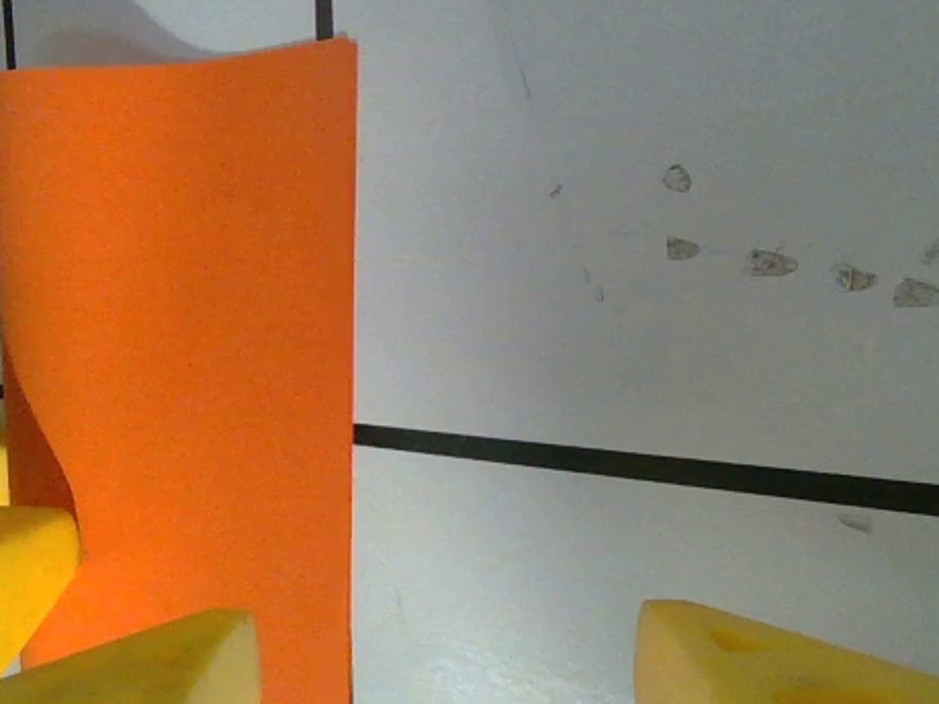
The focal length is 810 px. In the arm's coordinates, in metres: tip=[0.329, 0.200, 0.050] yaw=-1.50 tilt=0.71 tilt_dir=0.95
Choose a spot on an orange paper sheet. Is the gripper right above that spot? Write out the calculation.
Orange paper sheet: at (181, 381)
Spot straight below the gripper: (579, 561)
Gap right in the picture: about -0.085 m
Gap up in the picture: about 0.026 m
Picture right, in the arm's axes = (cos(yaw), sin(yaw)) = (cos(-1.50), sin(-1.50)) = (0.071, -0.997)
Picture up, in the arm's axes = (-sin(yaw), cos(yaw)) = (0.997, 0.071)
Move = gap right * picture right + gap up * picture up = -0.085 * (0.071, -0.997) + 0.026 * (0.997, 0.071) = (0.020, 0.087) m
Target = tip + move = (0.329, 0.200) + (0.020, 0.087) = (0.349, 0.287) m
Distance to move = sqrt(0.020^2 + 0.087^2) = 0.089 m
Lined up (within 0.02 m)? 0.089 >= 0.02, so no
